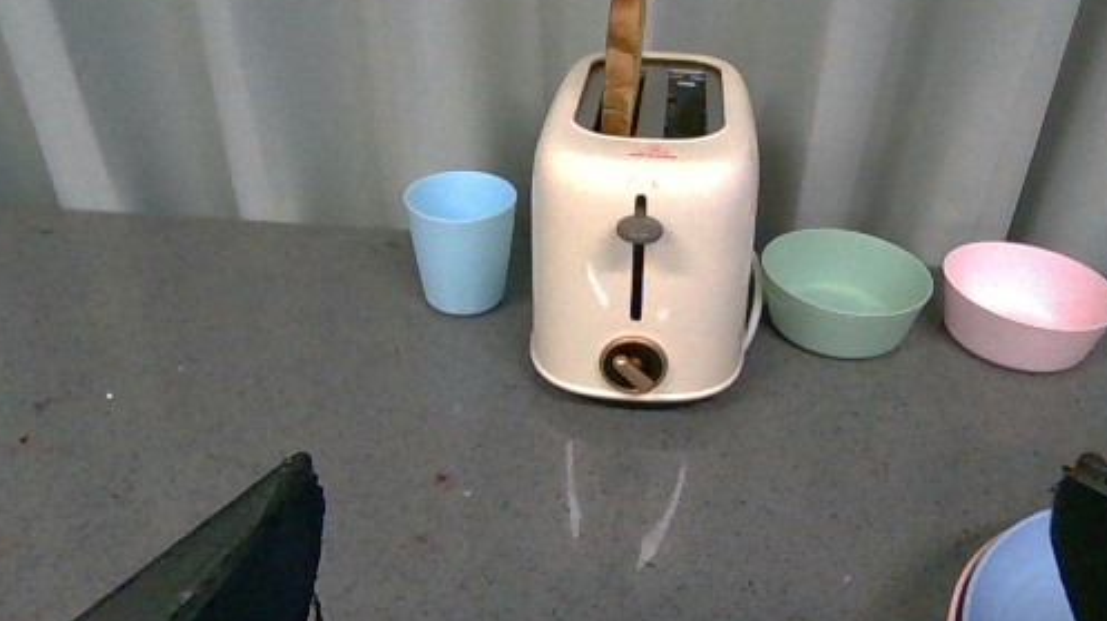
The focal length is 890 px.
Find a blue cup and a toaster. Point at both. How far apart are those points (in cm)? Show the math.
Blue cup: pixel (464, 237), depth ≈ 61.1 cm
Toaster: pixel (647, 297), depth ≈ 50.3 cm
Gap across the image ≈ 12.7 cm
Depth gap = 61.1 - 50.3 = 10.8 cm
Straight-line distance = √(gap across the image² + depth gap²) = √(12.7² + 10.8²) = 16.7 cm
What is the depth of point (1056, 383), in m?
0.61
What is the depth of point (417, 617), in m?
0.42
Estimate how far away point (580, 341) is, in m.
0.53
